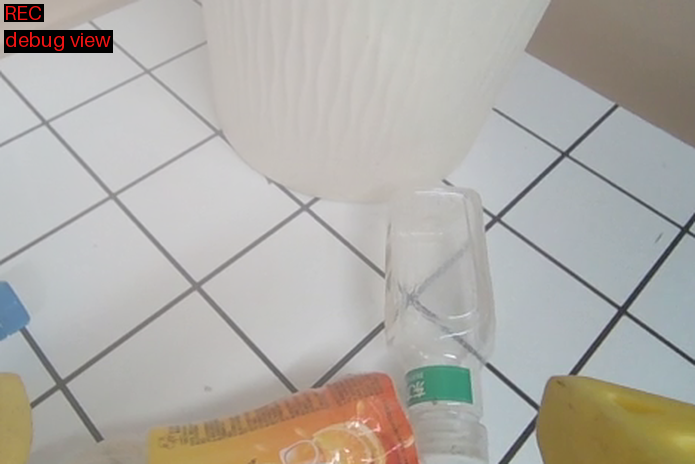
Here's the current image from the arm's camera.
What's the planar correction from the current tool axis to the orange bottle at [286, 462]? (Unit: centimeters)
Right by 0.3 centimeters, then down by 15.4 centimeters.

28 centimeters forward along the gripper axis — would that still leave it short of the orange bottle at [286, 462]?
No.

